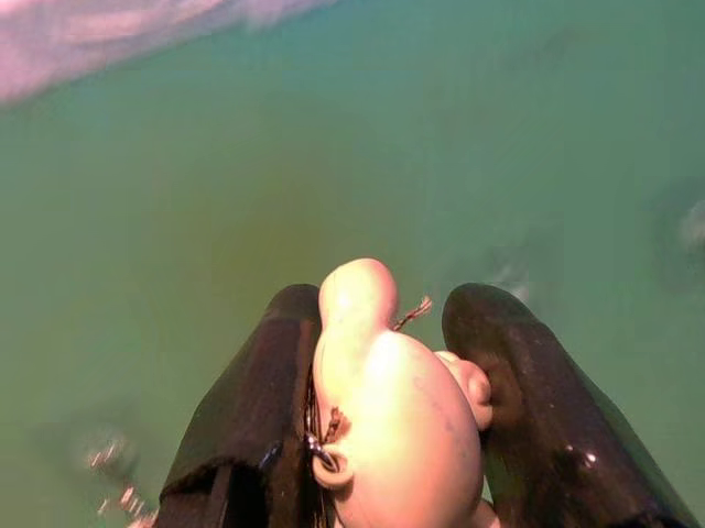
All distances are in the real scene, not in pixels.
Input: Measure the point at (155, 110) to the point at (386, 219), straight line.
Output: 98 millimeters
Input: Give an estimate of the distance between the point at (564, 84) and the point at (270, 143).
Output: Looks like 116 millimeters.
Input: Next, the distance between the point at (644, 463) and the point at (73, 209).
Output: The distance is about 199 millimeters.
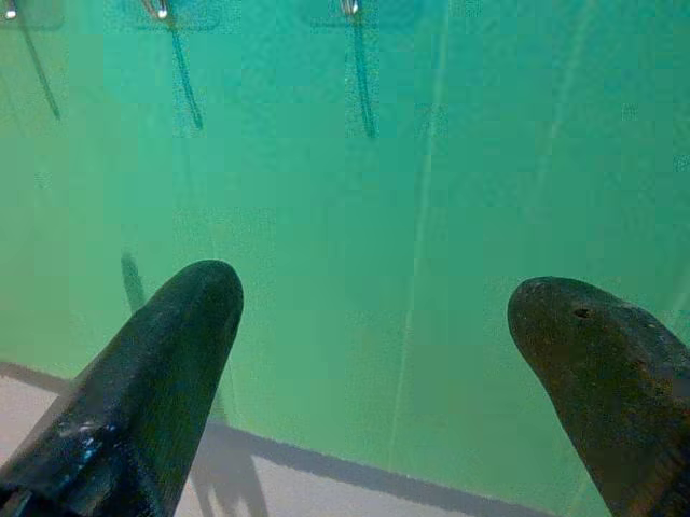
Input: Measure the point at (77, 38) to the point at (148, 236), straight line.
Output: 112 millimeters
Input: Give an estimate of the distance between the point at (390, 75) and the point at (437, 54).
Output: Looks like 21 millimeters.
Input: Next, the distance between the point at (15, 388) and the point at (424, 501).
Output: The distance is about 422 millimeters.
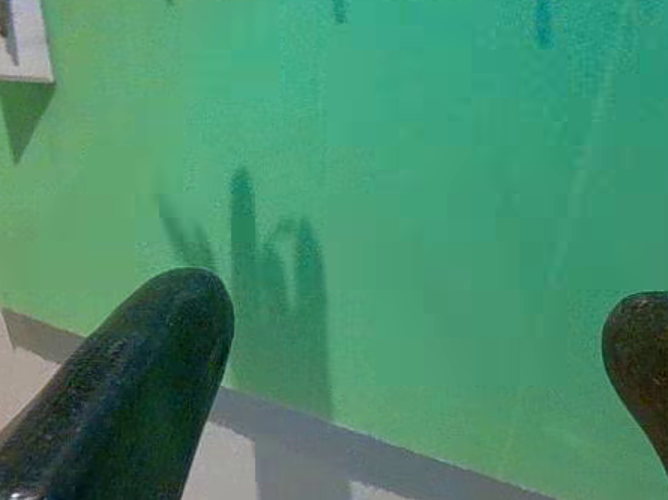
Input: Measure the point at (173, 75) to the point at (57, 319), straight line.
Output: 235 millimeters
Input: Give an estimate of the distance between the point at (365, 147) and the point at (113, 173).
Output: Looks like 172 millimeters.
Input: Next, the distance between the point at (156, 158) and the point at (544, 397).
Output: The distance is about 262 millimeters.
